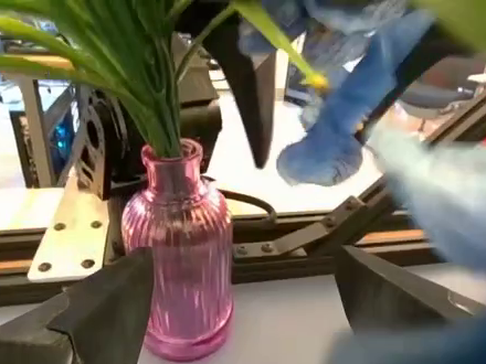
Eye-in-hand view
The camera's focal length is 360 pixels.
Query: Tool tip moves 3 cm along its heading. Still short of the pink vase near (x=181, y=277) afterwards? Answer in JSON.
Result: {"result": true}
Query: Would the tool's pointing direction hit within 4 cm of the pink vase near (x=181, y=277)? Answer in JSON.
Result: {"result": false}
